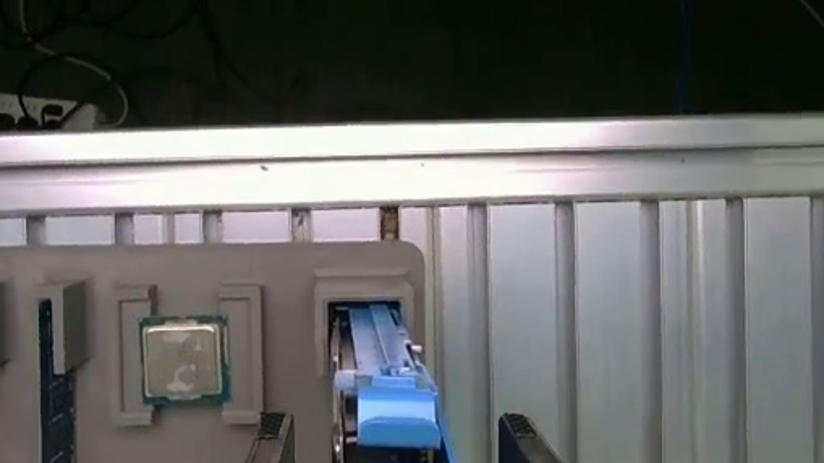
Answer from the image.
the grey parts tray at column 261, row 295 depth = 10.7 in
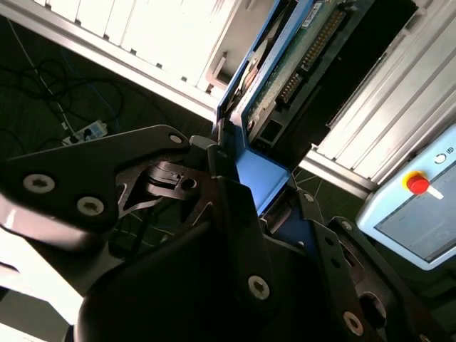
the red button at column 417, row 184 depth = 17.1 in
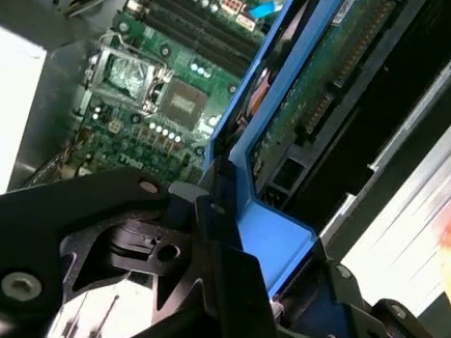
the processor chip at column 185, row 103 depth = 16.5 in
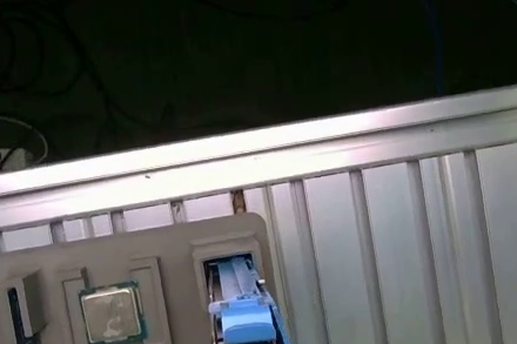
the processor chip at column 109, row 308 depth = 11.2 in
